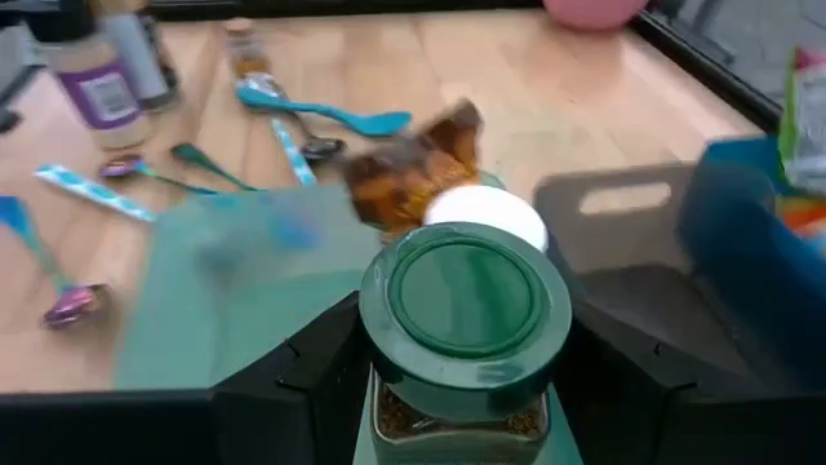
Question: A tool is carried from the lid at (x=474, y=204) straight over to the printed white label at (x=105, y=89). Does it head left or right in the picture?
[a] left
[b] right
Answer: a

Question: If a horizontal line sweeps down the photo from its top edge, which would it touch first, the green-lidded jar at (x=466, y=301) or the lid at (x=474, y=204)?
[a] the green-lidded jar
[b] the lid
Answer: b

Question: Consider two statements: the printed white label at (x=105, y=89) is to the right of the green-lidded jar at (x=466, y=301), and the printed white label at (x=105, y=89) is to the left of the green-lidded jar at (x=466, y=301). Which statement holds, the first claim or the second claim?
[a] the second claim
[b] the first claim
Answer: a

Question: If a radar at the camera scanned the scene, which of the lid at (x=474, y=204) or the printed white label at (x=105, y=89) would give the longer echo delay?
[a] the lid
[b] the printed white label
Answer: b

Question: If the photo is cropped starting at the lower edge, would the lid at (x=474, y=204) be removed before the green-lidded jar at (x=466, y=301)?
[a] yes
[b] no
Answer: b

